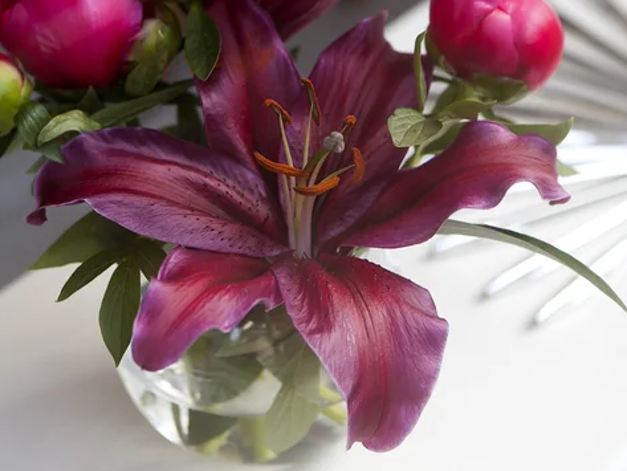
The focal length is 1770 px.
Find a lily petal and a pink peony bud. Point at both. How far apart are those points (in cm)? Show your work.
Lily petal: pixel (165, 190), depth ≈ 65.0 cm
Pink peony bud: pixel (62, 7), depth ≈ 61.8 cm
Offset across the image ≈ 7.3 cm
Depth offset = 65.0 - 61.8 = 3.2 cm
Distance = √(offset across the image² + depth offset²) = √(7.3² + 3.2²) = 8.0 cm
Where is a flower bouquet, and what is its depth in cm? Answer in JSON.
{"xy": [252, 149], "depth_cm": 67.7}
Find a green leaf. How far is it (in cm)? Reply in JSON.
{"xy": [536, 250], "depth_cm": 64.1}
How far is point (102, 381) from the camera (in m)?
0.81
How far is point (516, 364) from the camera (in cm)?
79.7
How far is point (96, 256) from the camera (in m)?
0.65
